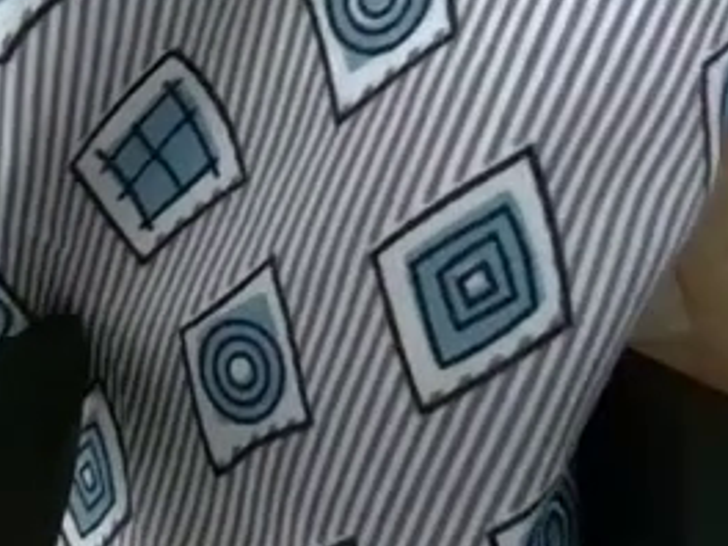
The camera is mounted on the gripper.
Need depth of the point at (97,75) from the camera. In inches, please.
Maybe 3.3 in.
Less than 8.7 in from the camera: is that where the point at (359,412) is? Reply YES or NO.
YES
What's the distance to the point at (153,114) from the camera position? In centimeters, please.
Around 8.7 cm.
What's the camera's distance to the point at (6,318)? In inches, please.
4.0 in or so.
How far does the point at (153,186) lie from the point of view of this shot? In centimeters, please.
Depth: 9.1 cm.
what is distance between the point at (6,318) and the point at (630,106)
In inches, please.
~2.8 in
